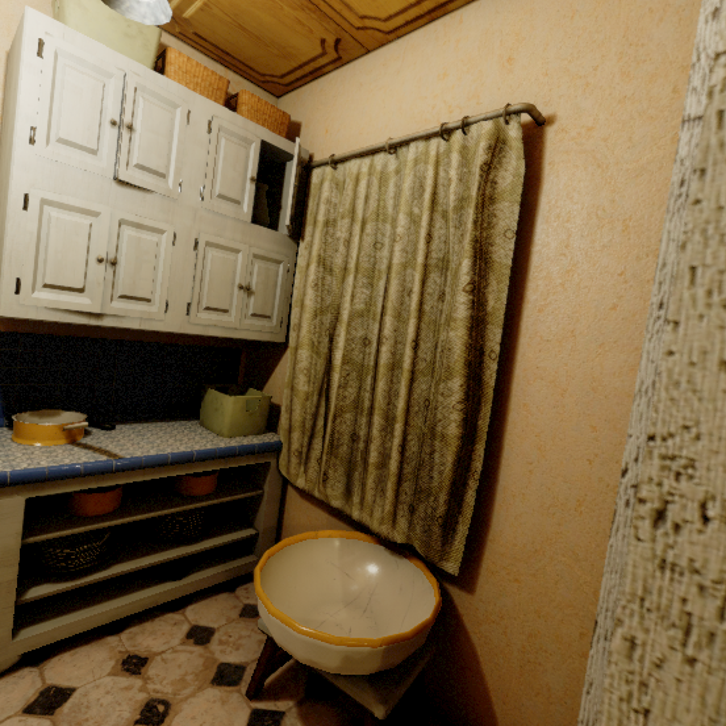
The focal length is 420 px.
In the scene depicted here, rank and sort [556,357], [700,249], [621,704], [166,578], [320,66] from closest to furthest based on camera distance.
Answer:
1. [700,249]
2. [621,704]
3. [556,357]
4. [166,578]
5. [320,66]

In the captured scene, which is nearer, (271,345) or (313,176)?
(313,176)

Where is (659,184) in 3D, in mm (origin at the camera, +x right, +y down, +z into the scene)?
(903, -543, 1264)

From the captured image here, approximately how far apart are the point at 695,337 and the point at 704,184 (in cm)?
20

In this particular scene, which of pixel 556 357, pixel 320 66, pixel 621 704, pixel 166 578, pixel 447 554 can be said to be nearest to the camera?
pixel 621 704

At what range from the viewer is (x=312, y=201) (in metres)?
2.26

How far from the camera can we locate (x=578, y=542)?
1.39 metres

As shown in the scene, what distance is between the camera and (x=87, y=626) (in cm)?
181

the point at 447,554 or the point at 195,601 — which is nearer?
the point at 447,554

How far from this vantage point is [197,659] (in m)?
1.83

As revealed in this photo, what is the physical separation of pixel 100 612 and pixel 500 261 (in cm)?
220

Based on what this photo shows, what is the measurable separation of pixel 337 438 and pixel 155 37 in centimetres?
199

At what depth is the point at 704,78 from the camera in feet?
2.15

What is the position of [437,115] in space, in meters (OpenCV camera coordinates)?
(0.33, -1.10, 1.85)

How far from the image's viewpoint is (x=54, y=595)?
1908 millimetres

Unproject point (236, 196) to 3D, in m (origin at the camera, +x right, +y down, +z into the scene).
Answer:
(-0.65, -0.85, 2.13)

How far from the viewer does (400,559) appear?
1858 mm

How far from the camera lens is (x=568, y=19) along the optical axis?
1467mm

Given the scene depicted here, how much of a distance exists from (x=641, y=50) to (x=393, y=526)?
1.91 metres

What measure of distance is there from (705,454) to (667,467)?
0.05m

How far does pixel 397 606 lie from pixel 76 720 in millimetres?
1190

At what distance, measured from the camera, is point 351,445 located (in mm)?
2004
